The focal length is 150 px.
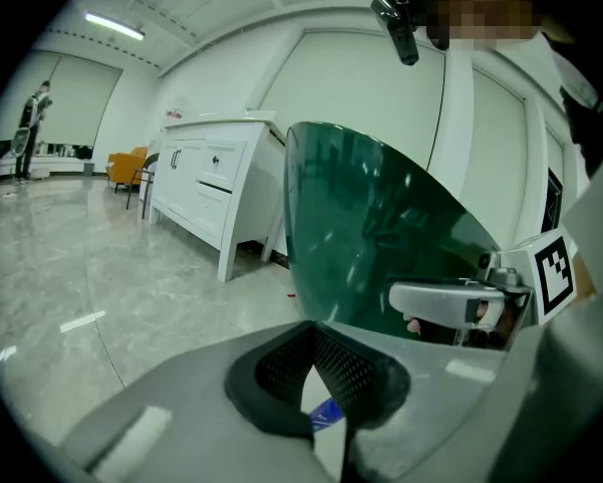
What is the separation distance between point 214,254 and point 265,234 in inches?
14.07

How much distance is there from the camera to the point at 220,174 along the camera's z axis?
0.612m

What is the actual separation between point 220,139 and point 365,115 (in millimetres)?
1007

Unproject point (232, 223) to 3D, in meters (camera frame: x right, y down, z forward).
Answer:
(-0.298, -0.079, 0.624)

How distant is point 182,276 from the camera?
60.0 centimetres

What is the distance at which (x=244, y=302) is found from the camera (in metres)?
0.613

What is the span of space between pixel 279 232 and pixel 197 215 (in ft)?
1.719

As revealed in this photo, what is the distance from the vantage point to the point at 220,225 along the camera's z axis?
650 millimetres

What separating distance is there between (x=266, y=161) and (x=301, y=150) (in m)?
0.441

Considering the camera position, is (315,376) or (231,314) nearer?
(315,376)

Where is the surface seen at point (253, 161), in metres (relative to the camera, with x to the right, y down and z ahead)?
(-0.198, -0.327, 0.569)

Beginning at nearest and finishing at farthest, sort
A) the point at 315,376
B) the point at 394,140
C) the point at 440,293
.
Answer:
the point at 440,293 → the point at 315,376 → the point at 394,140

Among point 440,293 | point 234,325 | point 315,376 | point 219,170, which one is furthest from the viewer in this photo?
point 219,170

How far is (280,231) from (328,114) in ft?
3.226

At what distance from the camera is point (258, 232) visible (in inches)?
34.43

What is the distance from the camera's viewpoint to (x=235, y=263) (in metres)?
0.897

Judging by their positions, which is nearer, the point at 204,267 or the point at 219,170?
the point at 219,170

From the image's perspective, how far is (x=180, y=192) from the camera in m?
0.734

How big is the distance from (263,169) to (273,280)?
60.3 cm

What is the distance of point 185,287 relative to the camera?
0.548 metres

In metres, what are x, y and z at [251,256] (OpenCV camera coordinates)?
(-0.362, 0.107, 1.066)

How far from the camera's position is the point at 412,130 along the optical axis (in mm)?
793
